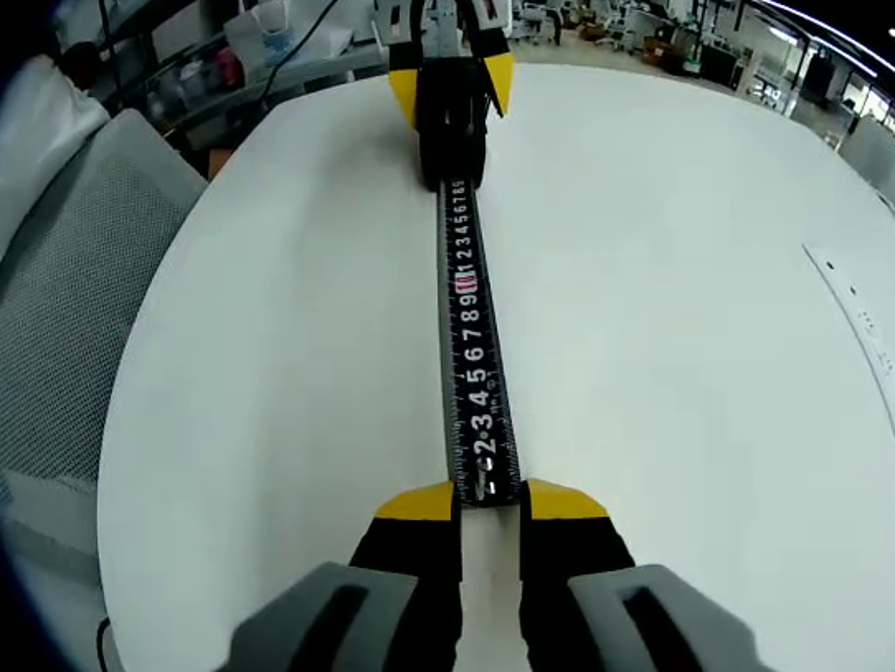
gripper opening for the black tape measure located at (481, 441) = 1.0 in
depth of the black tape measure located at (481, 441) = 4.8 in
